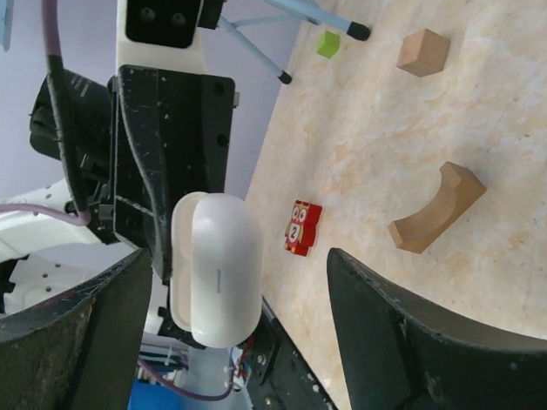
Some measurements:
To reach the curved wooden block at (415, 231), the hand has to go right.
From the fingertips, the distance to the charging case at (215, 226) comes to 0.6in.
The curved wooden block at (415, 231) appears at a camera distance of 12.1in.
